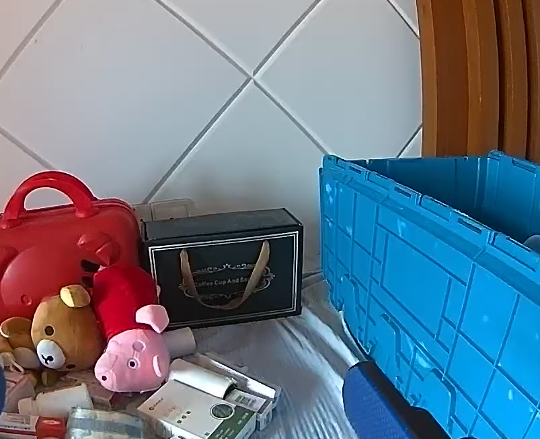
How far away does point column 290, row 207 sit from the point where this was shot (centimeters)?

98.8 centimeters

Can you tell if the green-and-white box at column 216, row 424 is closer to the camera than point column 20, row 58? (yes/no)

yes

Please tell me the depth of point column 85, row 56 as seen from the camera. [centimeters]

73.8 centimeters

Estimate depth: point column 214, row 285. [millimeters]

703 millimeters

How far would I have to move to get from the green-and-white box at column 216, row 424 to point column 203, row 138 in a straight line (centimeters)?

59.7 centimeters

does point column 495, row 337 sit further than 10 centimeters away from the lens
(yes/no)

yes

